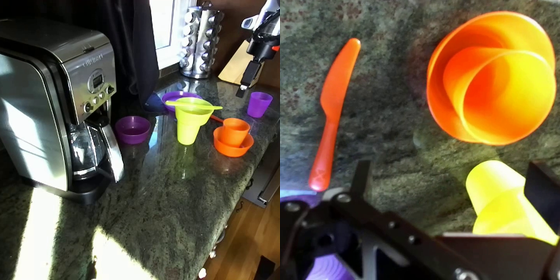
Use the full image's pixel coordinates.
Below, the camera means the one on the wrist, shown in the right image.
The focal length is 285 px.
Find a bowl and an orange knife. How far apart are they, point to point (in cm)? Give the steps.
Bowl: at (436, 87), depth ≈ 27.3 cm
Orange knife: at (333, 102), depth ≈ 28.5 cm
Offset across the image ≈ 10.1 cm
Depth offset = 28.5 − 27.3 = 1.2 cm
Distance = √(offset across the image² + depth offset²) = √(10.1² + 1.2²) = 10.2 cm
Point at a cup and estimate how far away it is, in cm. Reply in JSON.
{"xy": [505, 97], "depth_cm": 28.3}
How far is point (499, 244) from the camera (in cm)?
9.2
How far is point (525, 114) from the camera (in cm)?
24.5
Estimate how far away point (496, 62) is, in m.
0.286
